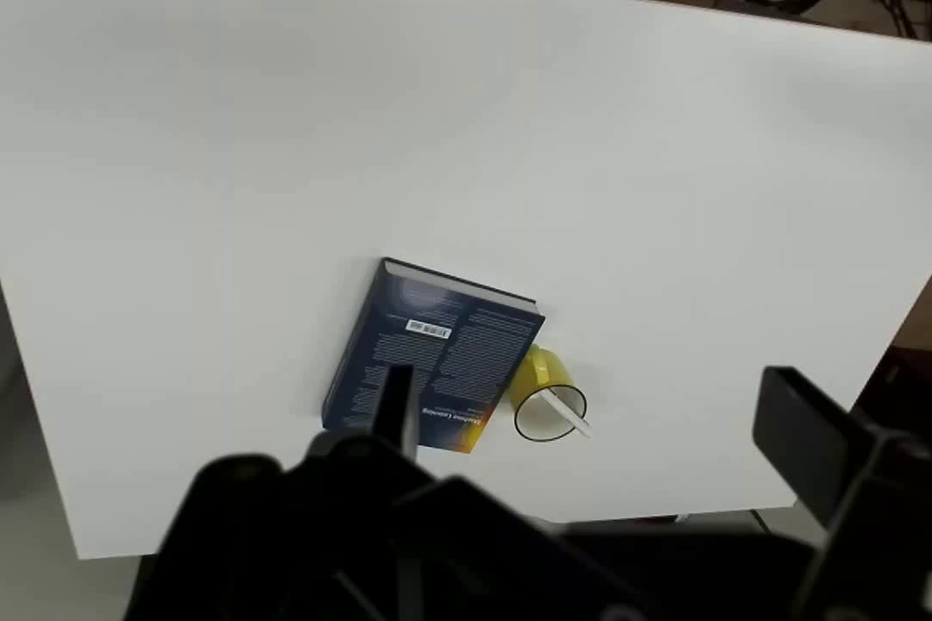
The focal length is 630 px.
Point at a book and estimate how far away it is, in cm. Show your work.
Location: (443, 324)
Edge pixels: (351, 332), (503, 393)
Size in the image = √((503 − 351)² + (393 − 332)²) = 164 px
True size ≈ 21.4 cm
Depth = focal length × true size ÷ size in the image = 630 × 21.4 ÷ 164 = 82.2 cm
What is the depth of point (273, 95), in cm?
60.7
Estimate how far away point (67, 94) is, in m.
0.570
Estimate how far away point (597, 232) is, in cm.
77.1
